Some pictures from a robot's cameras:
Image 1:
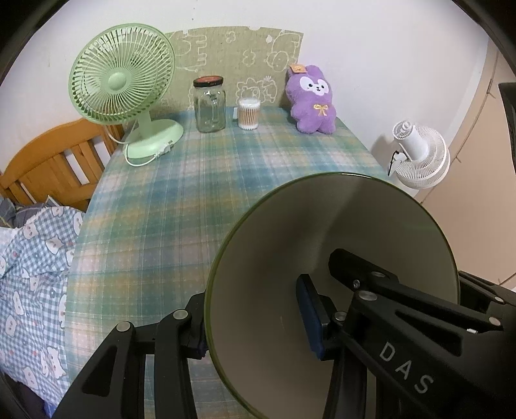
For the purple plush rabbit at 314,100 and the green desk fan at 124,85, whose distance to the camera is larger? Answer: The purple plush rabbit, by depth.
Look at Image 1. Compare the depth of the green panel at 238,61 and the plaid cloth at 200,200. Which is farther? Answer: The green panel is further.
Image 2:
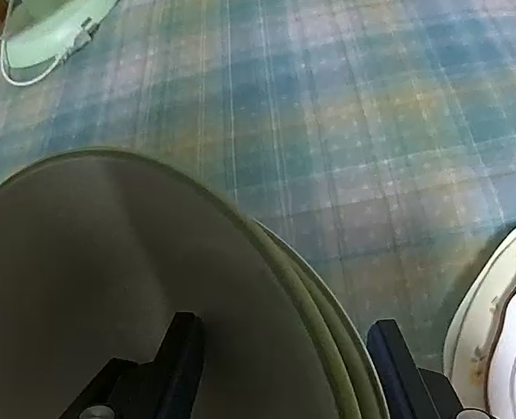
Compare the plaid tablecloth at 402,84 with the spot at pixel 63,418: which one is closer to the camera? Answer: The spot at pixel 63,418 is nearer the lens.
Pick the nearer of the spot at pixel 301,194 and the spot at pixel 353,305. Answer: The nearer one is the spot at pixel 353,305.
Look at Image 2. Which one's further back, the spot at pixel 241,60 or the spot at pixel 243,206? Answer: The spot at pixel 241,60 is farther.
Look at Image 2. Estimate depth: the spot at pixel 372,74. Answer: Roughly 0.336 metres from the viewpoint.
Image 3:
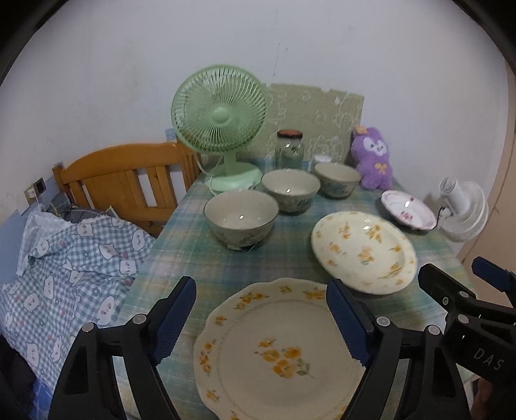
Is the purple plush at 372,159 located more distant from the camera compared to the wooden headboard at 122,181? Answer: no
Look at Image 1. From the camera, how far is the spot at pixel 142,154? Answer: 0.386 metres, roughly.
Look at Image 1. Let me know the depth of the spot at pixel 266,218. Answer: About 0.097 metres.
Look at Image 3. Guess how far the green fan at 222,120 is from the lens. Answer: Somewhere near 0.362 metres.
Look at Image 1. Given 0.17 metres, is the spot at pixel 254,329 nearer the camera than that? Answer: yes
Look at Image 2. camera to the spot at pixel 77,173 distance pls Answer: Roughly 0.099 metres.
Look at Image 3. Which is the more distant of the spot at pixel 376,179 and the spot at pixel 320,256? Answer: the spot at pixel 376,179
